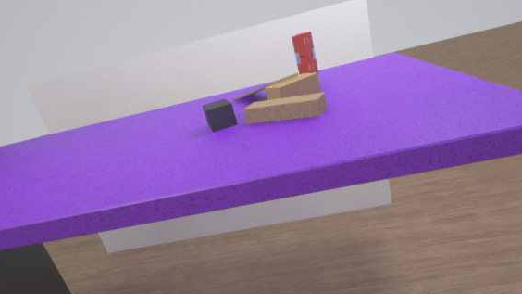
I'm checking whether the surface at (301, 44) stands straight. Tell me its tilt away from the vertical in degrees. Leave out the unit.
1
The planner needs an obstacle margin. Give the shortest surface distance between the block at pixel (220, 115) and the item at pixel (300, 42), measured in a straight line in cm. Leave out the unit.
17.8
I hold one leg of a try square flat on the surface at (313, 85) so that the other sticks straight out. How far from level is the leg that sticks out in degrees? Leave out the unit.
0
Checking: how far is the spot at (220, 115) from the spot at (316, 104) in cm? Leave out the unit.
16.7
